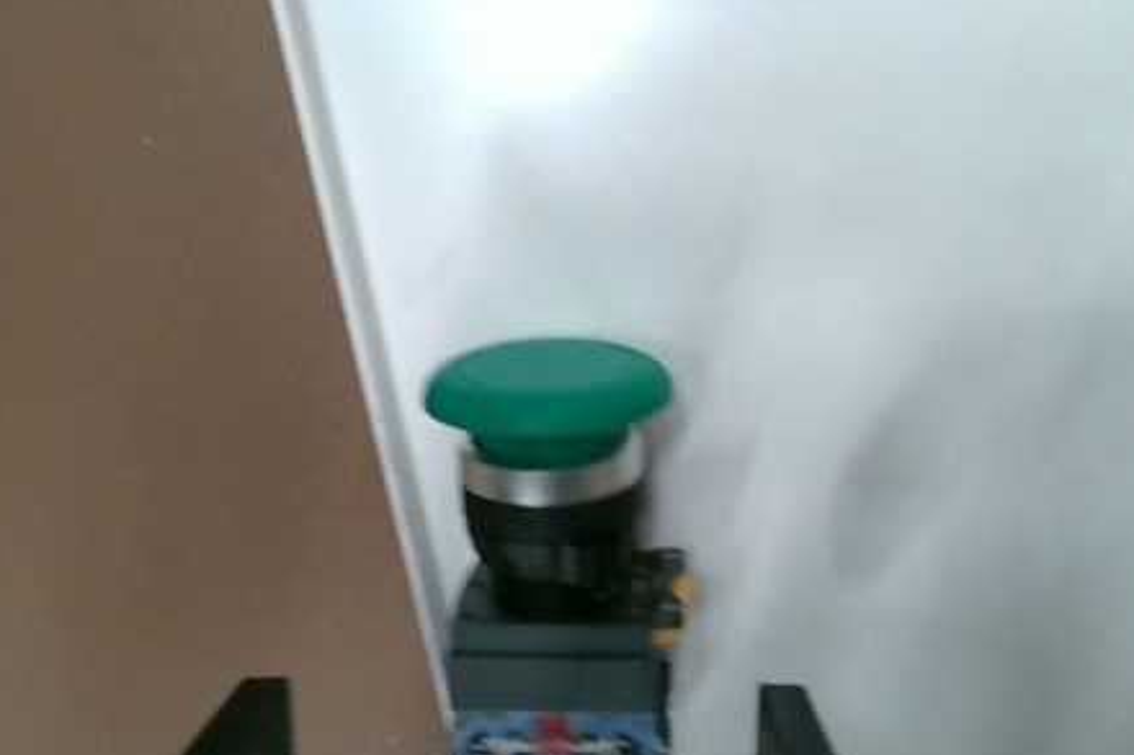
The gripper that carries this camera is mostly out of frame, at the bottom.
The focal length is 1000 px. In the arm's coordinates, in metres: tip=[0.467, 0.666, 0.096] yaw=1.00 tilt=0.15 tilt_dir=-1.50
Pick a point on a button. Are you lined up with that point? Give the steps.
Button: pixel (555, 581)
Going straight down, the gripper lands at: (572, 595)
Error right in the image ≈ -0.003 m
Error up in the image ≈ 0.003 m
Image right, in the arm's axes = (cos(yaw), sin(yaw)) = (cos(1.00), sin(1.00)) = (0.540, 0.841)
Image up, in the arm's axes = (-sin(yaw), cos(yaw)) = (-0.841, 0.540)
Move = error right * image right + error up * image up = -0.003 * (0.540, 0.841) + 0.003 * (-0.841, 0.540) = (-0.004, -0.001) m
New position = tip + move = (0.467, 0.666) + (-0.004, -0.001) = (0.463, 0.665) m
Distance to move = sqrt((-0.004)^2 + (-0.001)^2) = 0.004 m
Lined up (within 0.02 m)? 0.004 < 0.02, so yes
